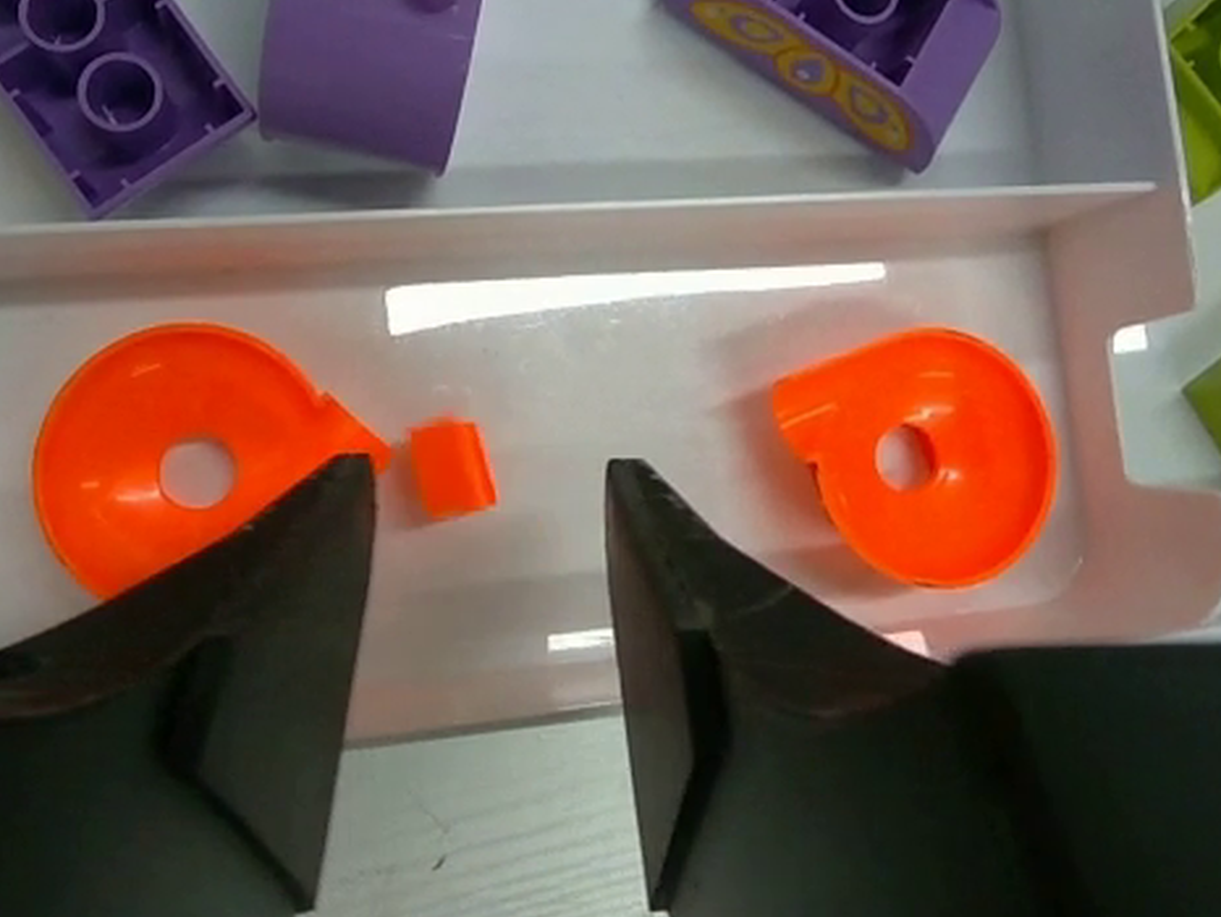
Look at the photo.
gripper aperture needed for the tiny orange brick? Give it in cm. Number only.
Answer:
1.4
